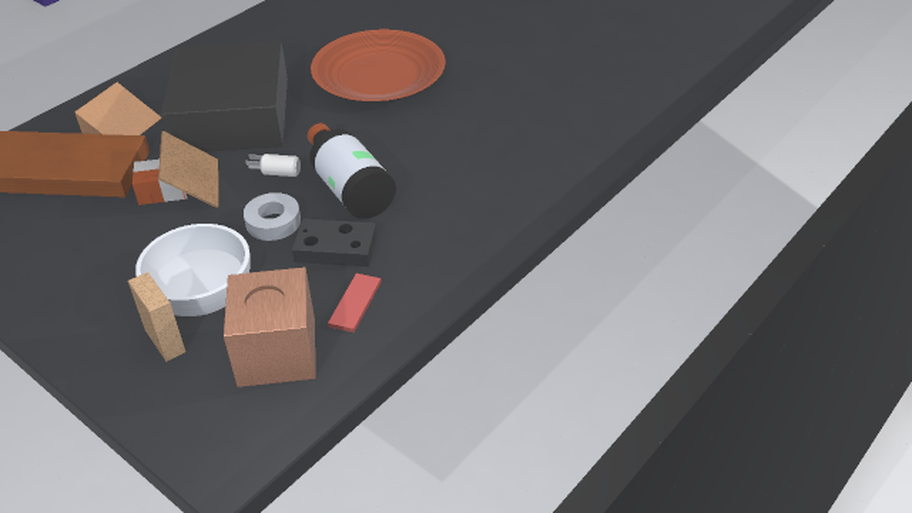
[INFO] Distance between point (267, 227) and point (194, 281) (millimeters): 105 mm
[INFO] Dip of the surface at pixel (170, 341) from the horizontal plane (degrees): 90 deg
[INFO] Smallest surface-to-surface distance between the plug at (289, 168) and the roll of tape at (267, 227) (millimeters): 48 mm
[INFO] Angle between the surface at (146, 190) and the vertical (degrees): 1 deg
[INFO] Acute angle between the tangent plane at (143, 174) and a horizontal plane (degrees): 1 deg
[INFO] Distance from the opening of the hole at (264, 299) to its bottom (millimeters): 6 mm
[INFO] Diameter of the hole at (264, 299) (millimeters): 40 mm
